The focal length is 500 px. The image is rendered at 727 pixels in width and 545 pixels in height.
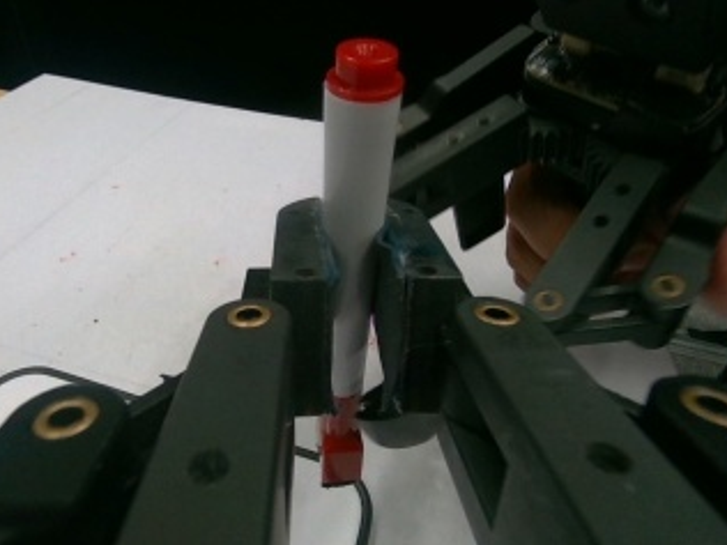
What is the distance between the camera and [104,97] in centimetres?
42.0

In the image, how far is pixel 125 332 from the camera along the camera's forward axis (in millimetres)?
225

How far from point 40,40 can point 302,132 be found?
954 mm

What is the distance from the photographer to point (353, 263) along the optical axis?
0.080 metres

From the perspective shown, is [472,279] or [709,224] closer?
[709,224]

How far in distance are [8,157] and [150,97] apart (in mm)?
136

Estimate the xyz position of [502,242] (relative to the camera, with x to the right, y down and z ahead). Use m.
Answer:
(0.083, -0.018, 0.311)

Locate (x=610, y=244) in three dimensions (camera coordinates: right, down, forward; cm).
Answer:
(5.3, -0.6, 11.2)

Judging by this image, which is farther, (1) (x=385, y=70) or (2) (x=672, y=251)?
(2) (x=672, y=251)

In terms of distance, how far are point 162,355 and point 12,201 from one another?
0.171m

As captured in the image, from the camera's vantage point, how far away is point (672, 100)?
0.130 meters

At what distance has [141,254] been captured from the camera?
268 millimetres

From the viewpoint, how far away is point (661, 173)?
0.120m

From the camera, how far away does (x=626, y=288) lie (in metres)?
0.116

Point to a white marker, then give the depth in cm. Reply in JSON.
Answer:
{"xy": [355, 205], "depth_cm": 7.5}

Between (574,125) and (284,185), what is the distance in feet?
0.719

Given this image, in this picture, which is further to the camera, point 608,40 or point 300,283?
point 608,40

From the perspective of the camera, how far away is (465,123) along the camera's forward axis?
0.501ft
